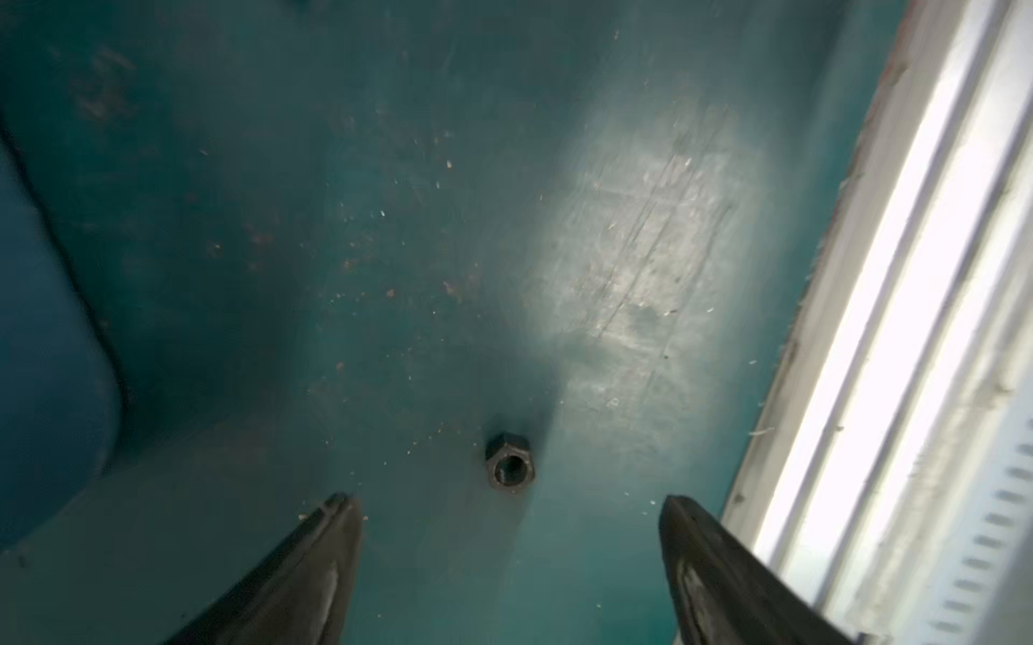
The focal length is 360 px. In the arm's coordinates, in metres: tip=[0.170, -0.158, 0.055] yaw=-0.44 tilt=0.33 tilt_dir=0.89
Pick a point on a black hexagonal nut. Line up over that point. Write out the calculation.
Black hexagonal nut: pixel (507, 453)
Where the gripper would land: (502, 436)
Gap right in the image: about 0.002 m
Gap up in the image: about -0.005 m
Image right, in the arm's axes = (cos(yaw), sin(yaw)) = (cos(-0.44), sin(-0.44)) = (0.905, -0.426)
Image up, in the arm's axes = (-sin(yaw), cos(yaw)) = (0.426, 0.905)
Move = gap right * image right + gap up * image up = 0.002 * (0.905, -0.426) + (-0.005) * (0.426, 0.905) = (0.000, -0.005) m
New position = tip + move = (0.170, -0.158) + (0.000, -0.005) = (0.170, -0.163) m
Distance to move = sqrt(0.000^2 + (-0.005)^2) = 0.005 m
Lined up before the move (within 0.02 m)? 0.005 < 0.02, so yes
